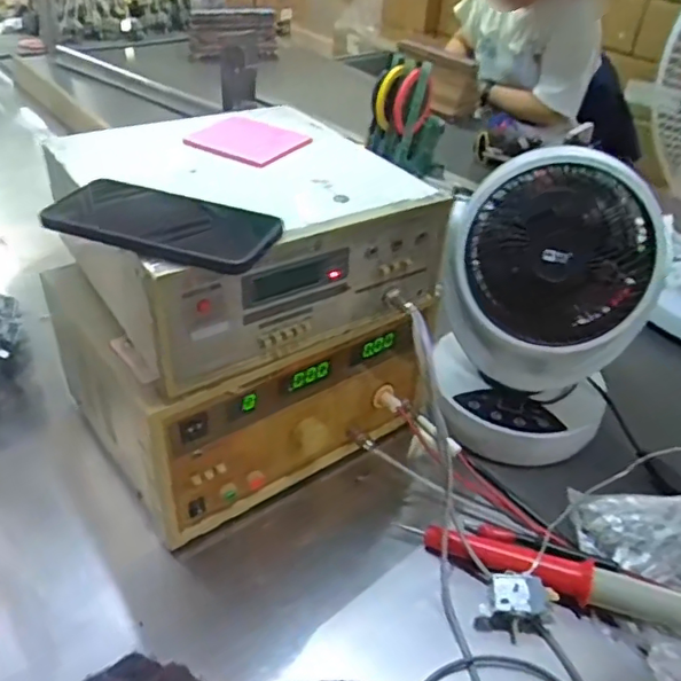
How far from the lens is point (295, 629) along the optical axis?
581 millimetres

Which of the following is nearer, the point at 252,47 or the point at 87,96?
the point at 252,47

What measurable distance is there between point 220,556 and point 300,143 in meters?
0.396

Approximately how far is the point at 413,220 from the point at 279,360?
163mm

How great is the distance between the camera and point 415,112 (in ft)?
3.448

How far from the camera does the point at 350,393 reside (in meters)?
0.692

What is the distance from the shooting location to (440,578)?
0.585 m

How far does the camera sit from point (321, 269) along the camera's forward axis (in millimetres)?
522

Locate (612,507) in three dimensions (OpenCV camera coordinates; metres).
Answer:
(0.266, 0.163, 0.635)

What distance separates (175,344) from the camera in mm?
473

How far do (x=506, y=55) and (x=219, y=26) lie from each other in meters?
0.772

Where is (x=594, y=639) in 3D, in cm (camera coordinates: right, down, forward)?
(22.0, 25.9, 56.4)

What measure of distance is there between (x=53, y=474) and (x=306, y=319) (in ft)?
1.080

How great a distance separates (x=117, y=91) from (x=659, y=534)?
5.580 feet

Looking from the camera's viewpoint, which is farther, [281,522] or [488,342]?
[488,342]

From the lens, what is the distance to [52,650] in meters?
0.533

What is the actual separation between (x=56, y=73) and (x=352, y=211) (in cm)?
161.8

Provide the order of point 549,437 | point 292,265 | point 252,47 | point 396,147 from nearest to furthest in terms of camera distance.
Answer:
point 292,265
point 549,437
point 396,147
point 252,47

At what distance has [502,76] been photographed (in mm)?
1696

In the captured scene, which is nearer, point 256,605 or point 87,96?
point 256,605

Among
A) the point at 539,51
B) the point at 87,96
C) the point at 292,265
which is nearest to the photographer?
the point at 292,265

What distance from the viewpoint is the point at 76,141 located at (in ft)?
1.906

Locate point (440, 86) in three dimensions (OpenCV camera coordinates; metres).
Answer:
(0.234, -0.592, 1.515)
